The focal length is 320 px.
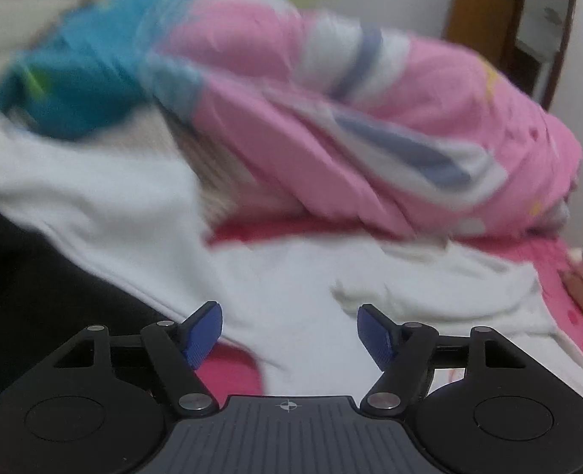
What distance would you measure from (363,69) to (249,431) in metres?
0.441

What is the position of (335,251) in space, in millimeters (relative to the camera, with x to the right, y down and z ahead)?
(63, 22, 458)

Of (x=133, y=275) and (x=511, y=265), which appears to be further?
(x=511, y=265)

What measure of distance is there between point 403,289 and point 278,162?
24.2 cm

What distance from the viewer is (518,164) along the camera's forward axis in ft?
1.581

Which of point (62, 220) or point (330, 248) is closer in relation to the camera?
point (62, 220)

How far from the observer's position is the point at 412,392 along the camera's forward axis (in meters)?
0.067

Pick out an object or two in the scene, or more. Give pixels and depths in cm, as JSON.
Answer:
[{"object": "black garment", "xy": [21, 291], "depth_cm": 18.0}, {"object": "pink sheet", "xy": [229, 374], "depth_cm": 27.8}, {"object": "pink quilt", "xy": [374, 124], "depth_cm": 39.2}, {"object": "white garment", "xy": [314, 269], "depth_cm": 41.3}]

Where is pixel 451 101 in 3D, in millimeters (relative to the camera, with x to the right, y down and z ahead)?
(255, -214, 429)

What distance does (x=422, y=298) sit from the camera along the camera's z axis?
416 millimetres

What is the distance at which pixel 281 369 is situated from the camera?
28.2 centimetres

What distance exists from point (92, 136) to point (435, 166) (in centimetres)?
48.4

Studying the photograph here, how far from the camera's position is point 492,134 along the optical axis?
1.519 ft

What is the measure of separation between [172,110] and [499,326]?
537mm

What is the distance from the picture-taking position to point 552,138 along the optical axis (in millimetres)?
567

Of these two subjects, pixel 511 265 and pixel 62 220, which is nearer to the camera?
pixel 62 220

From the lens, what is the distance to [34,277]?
0.630ft

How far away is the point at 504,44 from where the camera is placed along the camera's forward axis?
1856 millimetres
